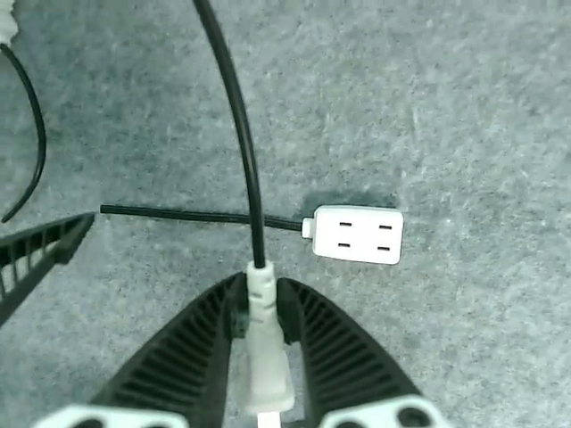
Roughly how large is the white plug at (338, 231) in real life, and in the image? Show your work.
Real size ≈ 5.7 cm
Edge pixels: (303, 229), (401, 237)
Size in pixels = √((401 − 303)² + (237 − 229)²) = 98 px
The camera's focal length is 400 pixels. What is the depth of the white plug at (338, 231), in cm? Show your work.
Distance from the camera = focal length × real size ÷ size in pixels = 400 × 5.7 ÷ 98 = 23.3 cm
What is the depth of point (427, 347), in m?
0.250
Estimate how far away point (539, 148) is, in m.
0.221
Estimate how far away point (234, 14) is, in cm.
22.8
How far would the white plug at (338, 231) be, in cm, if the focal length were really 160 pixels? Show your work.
Distance from the camera = focal length × real size ÷ size in pixels = 160 × 5.7 ÷ 98 = 9.3 cm
